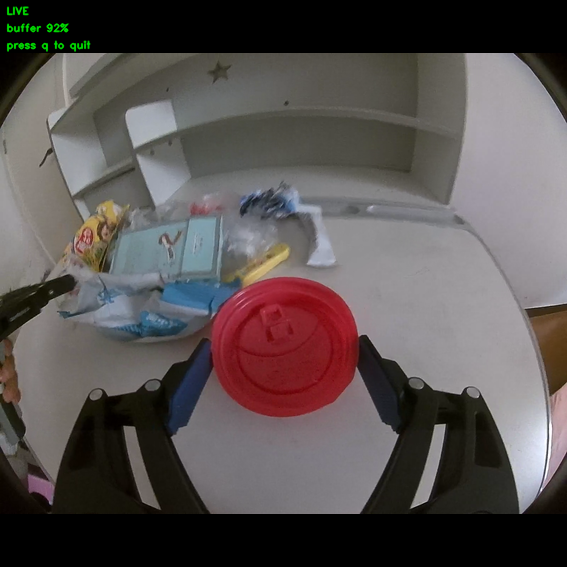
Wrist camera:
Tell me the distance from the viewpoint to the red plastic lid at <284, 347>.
0.109 meters

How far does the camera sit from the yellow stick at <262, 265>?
0.177 meters

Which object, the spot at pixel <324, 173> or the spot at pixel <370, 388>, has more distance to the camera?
the spot at pixel <324, 173>

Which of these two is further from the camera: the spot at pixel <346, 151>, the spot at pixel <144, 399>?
the spot at pixel <346, 151>

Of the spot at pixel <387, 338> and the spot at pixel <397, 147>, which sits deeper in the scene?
the spot at pixel <397, 147>

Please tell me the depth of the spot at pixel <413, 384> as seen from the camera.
0.069 meters

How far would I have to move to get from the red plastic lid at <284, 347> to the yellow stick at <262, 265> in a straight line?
0.085 meters

